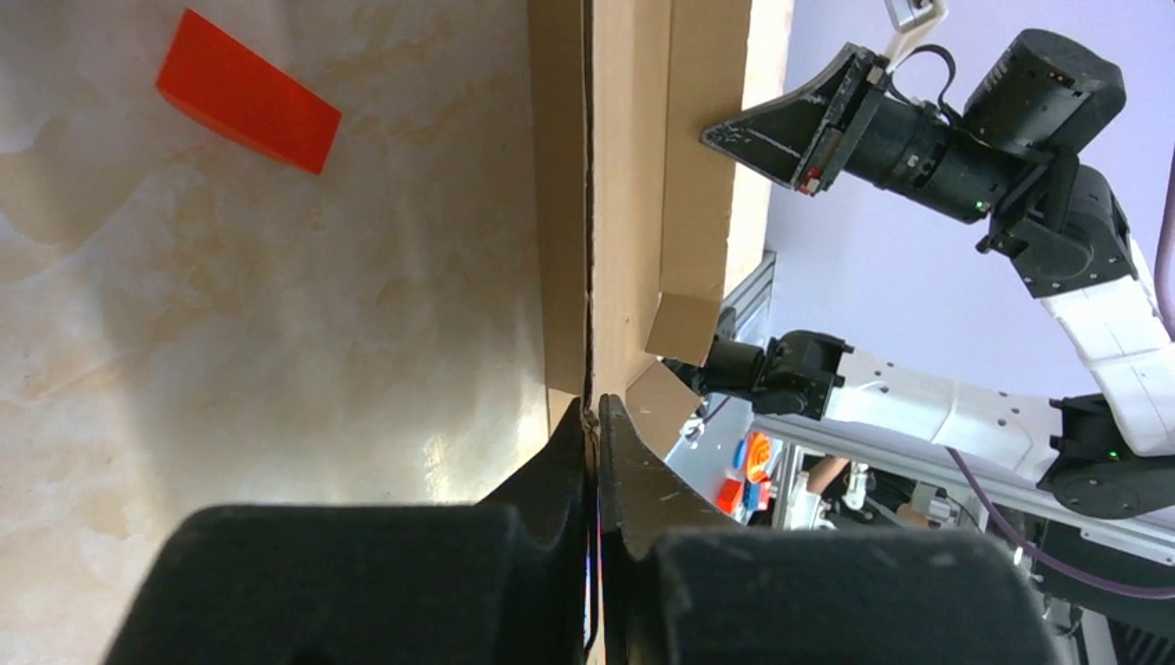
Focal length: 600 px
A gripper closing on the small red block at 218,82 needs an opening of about 0.03m.
